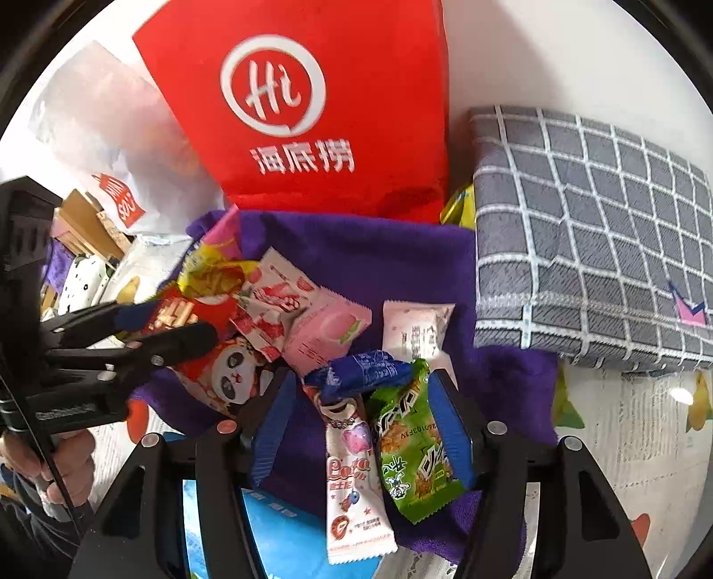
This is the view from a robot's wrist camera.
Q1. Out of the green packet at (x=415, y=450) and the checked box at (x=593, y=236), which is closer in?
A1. green packet

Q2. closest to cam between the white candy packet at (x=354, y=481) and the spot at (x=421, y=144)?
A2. white candy packet at (x=354, y=481)

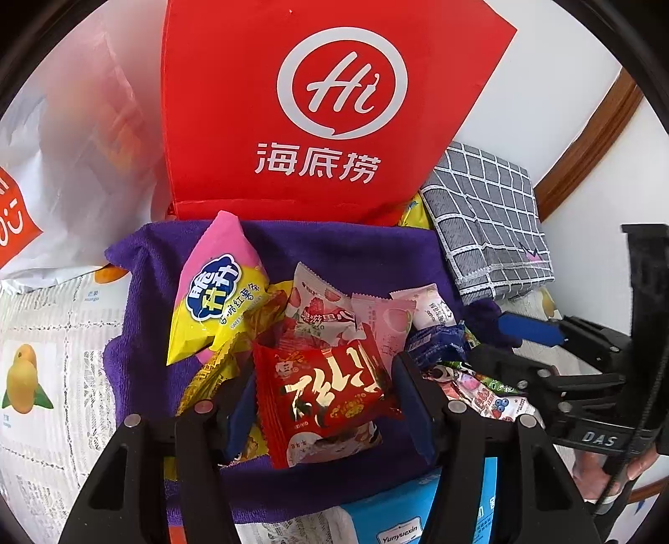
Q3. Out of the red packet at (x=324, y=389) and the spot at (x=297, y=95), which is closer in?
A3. red packet at (x=324, y=389)

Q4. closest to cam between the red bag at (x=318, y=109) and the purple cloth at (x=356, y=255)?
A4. red bag

